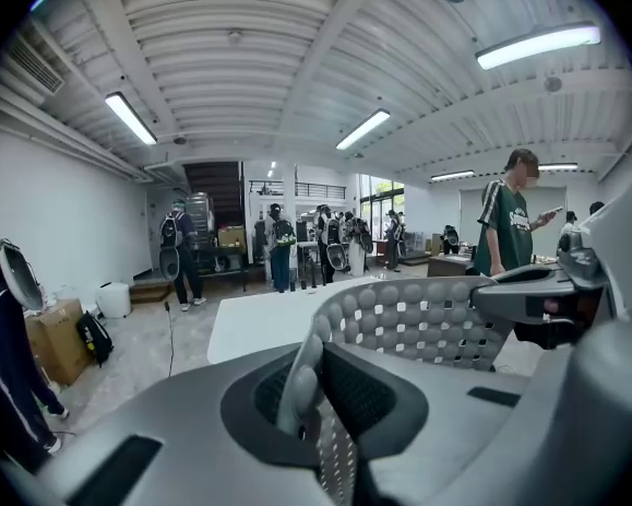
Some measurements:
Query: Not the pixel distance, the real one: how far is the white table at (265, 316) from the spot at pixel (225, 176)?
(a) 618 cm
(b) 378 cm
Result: b
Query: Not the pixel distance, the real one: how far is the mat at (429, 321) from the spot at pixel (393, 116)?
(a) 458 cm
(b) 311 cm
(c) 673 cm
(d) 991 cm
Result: b
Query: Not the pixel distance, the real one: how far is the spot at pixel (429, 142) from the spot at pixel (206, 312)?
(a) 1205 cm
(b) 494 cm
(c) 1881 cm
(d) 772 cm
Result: b
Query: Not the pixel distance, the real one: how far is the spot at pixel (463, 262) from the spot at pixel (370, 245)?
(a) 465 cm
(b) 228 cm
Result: b
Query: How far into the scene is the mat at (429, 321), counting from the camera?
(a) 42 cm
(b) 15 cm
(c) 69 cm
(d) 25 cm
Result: b
